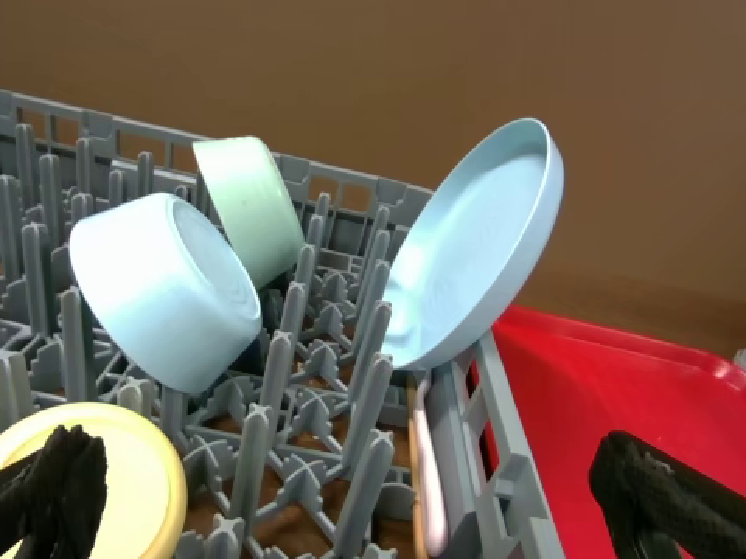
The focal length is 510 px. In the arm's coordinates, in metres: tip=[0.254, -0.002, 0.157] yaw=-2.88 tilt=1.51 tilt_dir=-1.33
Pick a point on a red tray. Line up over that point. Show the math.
Red tray: at (602, 379)
Going straight down, the gripper lands: below the image
Offset right in the image ≈ 0.264 m
Offset up in the image ≈ 0.275 m
Image right, in the arm's axes = (cos(yaw), sin(yaw)) = (cos(-2.88), sin(-2.88)) = (-0.966, -0.259)
Image up, in the arm's axes = (-sin(yaw), cos(yaw)) = (0.259, -0.966)
Move = offset right * image right + offset up * image up = 0.264 * (-0.966, -0.259) + 0.275 * (0.259, -0.966) = (-0.184, -0.334) m
Goal = tip + move = (0.254, -0.002) + (-0.184, -0.334) = (0.070, -0.336) m
Distance to move = sqrt((-0.184)^2 + (-0.334)^2) = 0.381 m
Lined up to begin with (within 0.02 m)? 0.381 >= 0.02, so no
